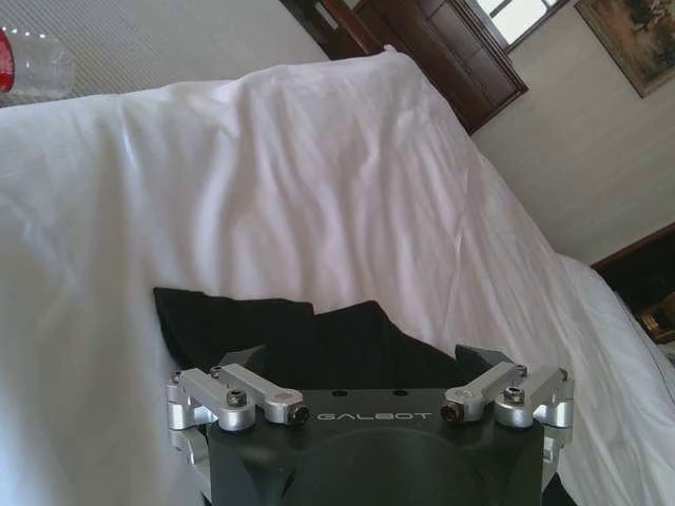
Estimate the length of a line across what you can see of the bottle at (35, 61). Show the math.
True span ~ 6.7 cm
Endpoints: (32, 95), (39, 33)
Apparent span = sqrt((39 - 32)**2 + (95 - 33)**2) = 62 px
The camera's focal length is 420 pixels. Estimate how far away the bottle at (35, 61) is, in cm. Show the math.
Depth = focal length * true span / apparent span = 420 * 6.7 / 62 = 45.4 cm
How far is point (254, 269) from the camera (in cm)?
31.2
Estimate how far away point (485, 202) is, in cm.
104.6
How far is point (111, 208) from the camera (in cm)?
24.3
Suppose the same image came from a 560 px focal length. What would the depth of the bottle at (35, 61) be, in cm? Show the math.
Depth = focal length * true span / apparent span = 560 * 6.7 / 62 = 60.5 cm
